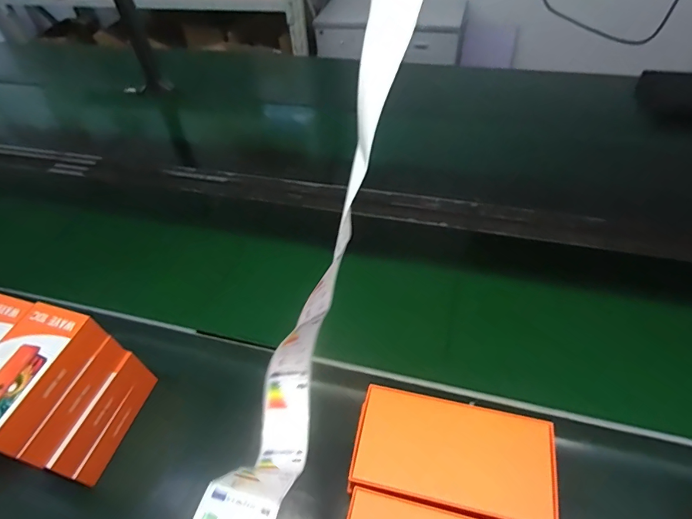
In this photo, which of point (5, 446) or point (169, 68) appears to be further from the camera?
point (169, 68)

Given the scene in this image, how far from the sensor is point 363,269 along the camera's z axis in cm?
107.0

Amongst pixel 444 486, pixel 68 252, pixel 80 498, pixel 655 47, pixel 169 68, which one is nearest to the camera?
pixel 444 486

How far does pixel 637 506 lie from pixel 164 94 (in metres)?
1.860

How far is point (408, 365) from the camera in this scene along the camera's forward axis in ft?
3.360

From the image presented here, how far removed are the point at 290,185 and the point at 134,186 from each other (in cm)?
49.2

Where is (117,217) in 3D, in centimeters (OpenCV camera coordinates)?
(-68.6, -12.6, 128.3)

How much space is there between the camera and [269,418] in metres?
0.510

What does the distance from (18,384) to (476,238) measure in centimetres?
87.7

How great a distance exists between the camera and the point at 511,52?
244.6 cm

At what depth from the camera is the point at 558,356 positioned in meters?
0.886

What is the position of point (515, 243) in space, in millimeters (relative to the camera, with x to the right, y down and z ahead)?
(387, -35, 966)

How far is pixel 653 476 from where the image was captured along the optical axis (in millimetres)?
607

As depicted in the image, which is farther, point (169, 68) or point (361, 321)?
point (169, 68)

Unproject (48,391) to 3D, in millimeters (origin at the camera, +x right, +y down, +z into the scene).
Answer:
(-393, 175, 564)

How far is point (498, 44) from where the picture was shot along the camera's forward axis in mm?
2423

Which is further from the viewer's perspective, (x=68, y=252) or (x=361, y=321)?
(x=68, y=252)

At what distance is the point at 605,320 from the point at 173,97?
169.9 cm

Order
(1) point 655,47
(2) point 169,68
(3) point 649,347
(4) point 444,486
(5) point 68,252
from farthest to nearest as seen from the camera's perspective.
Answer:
(1) point 655,47, (2) point 169,68, (5) point 68,252, (3) point 649,347, (4) point 444,486

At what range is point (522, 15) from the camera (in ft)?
7.571

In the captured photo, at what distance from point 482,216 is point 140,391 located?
813mm

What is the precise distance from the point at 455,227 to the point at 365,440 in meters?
0.605

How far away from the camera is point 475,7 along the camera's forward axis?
2.280 metres
